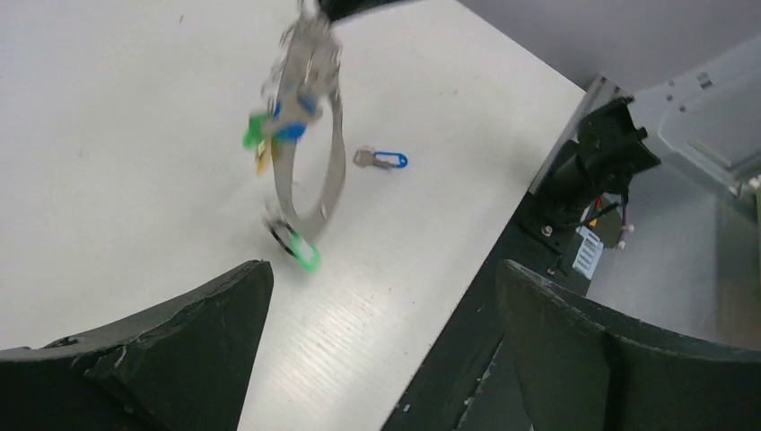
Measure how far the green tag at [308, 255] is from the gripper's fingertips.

277 mm

